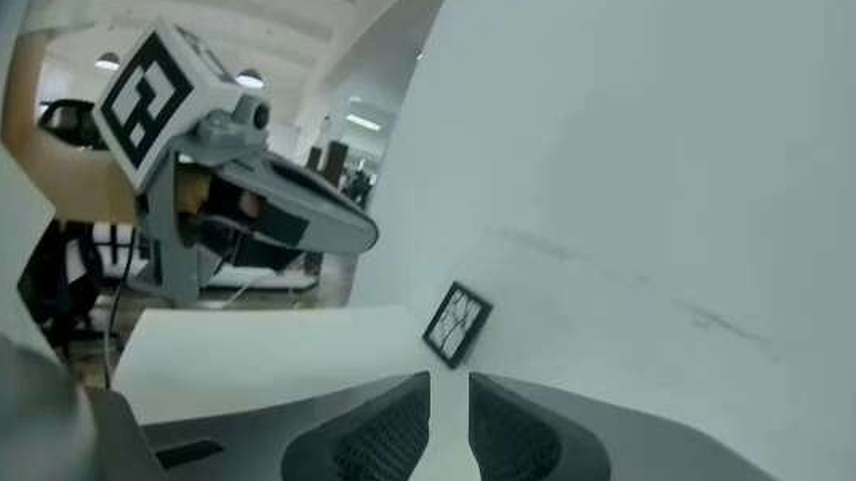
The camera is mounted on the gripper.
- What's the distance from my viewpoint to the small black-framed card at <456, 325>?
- 47.6 cm
